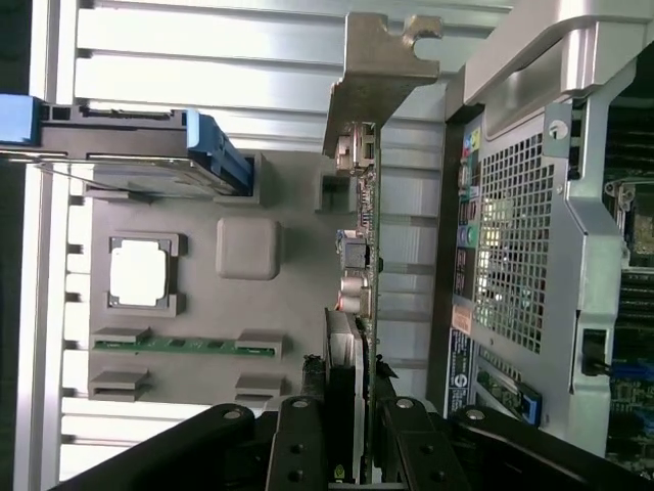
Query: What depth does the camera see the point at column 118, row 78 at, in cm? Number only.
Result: 32.6
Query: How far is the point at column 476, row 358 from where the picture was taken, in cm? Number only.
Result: 31.4
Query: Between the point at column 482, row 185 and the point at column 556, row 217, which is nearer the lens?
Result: point at column 556, row 217
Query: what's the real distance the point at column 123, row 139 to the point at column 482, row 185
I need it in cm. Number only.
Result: 22.0
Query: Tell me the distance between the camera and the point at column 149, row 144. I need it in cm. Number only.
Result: 17.4
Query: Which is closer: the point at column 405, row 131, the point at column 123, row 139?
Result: point at column 123, row 139
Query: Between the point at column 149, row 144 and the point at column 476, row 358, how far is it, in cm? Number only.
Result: 27.3
